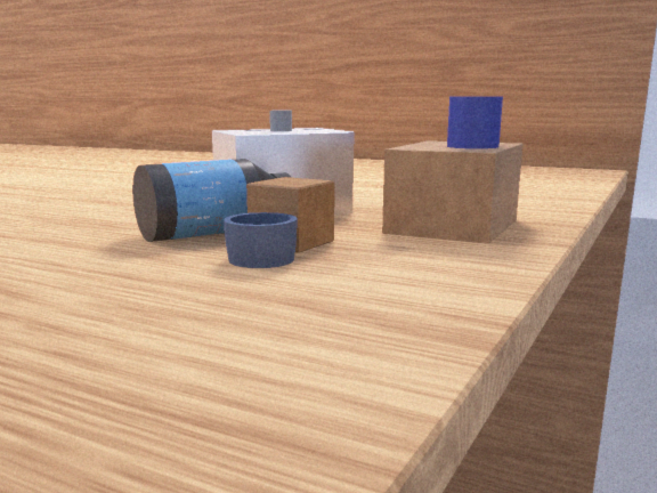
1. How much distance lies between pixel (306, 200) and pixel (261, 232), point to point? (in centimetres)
Approximately 5.7 cm
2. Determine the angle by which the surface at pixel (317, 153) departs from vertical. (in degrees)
Approximately 0 deg
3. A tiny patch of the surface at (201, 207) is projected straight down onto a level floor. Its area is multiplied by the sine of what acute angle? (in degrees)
Approximately 3 deg
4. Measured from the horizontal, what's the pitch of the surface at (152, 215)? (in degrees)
Approximately 90 deg
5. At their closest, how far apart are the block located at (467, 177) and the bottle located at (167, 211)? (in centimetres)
Approximately 7.2 cm
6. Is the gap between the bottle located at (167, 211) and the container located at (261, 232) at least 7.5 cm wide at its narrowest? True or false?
False
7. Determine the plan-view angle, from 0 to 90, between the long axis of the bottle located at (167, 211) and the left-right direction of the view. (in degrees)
Approximately 33 deg
